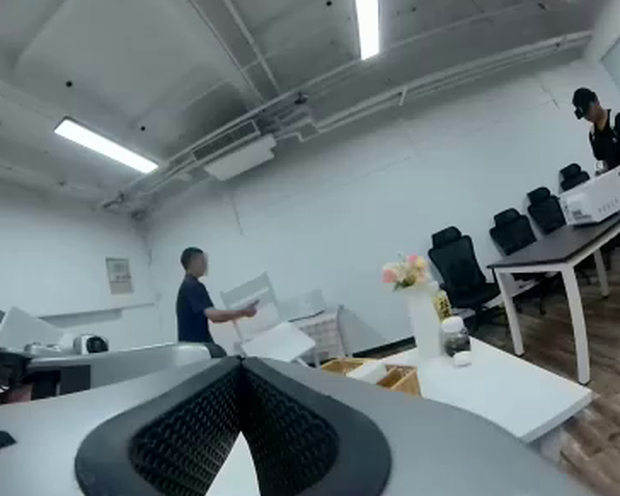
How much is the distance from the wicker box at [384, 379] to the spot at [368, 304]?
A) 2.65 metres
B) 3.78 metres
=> A)
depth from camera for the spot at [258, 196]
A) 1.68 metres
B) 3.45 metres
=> B)
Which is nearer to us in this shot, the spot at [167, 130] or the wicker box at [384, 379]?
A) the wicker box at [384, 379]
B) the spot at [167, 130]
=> A)
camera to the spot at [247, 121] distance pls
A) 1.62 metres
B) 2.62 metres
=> B)
